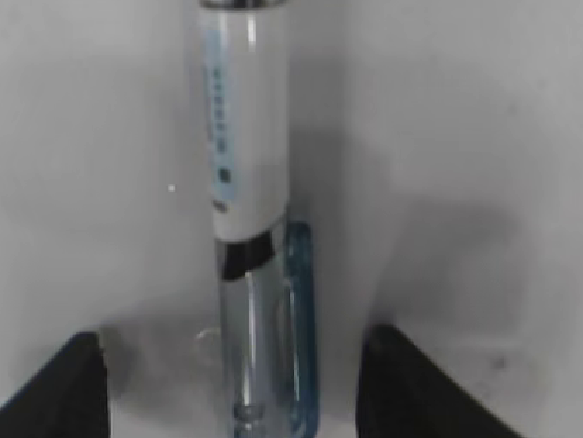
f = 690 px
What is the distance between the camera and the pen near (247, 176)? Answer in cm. ~9.6 centimeters
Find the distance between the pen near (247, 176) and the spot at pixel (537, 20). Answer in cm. ~4.5 centimeters
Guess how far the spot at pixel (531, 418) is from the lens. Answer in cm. ~12.7 centimeters
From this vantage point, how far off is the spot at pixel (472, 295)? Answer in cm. ~11.6 centimeters
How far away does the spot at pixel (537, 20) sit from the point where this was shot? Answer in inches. ~3.8 inches
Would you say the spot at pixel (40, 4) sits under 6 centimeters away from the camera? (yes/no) no
